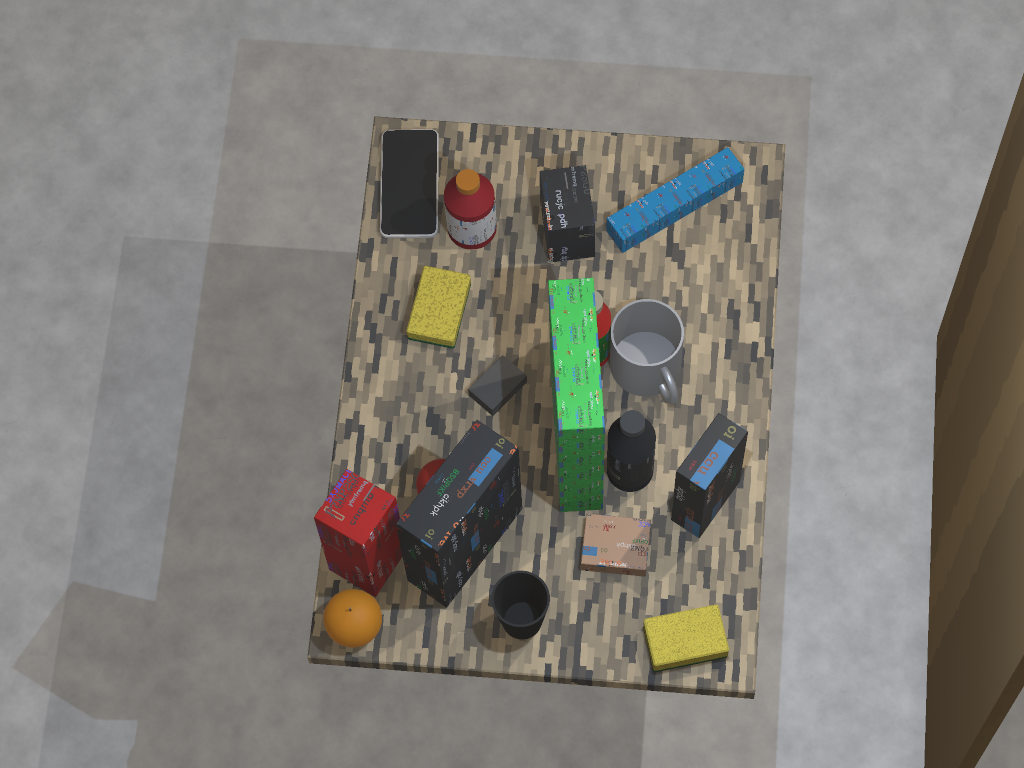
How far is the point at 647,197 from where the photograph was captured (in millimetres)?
3307

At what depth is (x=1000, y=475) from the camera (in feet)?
10.205

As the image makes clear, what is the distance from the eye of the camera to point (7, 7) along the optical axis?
4201 millimetres

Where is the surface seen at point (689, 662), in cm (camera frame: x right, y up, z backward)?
(21.6, -33.8, -309.9)

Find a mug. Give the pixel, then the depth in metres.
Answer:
(647, 349), 3.267 metres

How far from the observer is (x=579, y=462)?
302.8cm

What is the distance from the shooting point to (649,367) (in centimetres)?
315.8

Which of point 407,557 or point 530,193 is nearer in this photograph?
point 407,557

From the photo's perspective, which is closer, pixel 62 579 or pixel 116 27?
pixel 62 579

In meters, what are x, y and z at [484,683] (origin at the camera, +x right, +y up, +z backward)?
(-0.040, -0.440, -3.749)

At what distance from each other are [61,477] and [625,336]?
3.466ft

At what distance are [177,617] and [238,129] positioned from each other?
0.819m

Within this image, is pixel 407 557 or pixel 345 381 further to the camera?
pixel 345 381

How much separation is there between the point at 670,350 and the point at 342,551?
0.520m

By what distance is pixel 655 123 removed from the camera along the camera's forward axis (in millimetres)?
4091

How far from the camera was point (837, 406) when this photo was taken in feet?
12.795

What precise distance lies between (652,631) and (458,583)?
0.802ft

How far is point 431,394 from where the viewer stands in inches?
128.15
